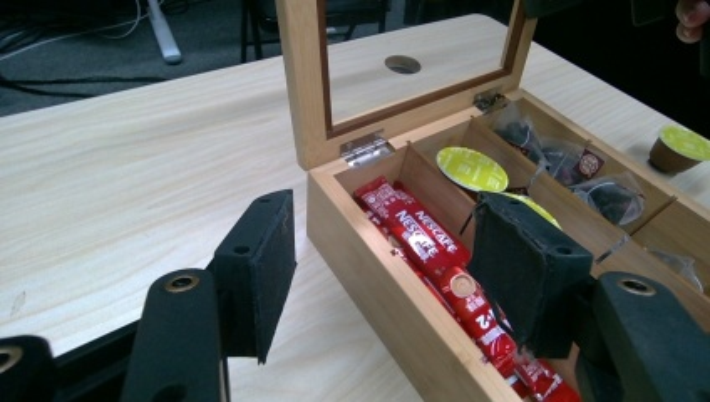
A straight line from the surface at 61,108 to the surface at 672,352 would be 478 mm long.
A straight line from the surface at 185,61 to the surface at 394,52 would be 1371 mm long.
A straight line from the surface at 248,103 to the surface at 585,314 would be 392 mm long.
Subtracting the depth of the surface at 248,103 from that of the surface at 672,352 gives -350 mm.
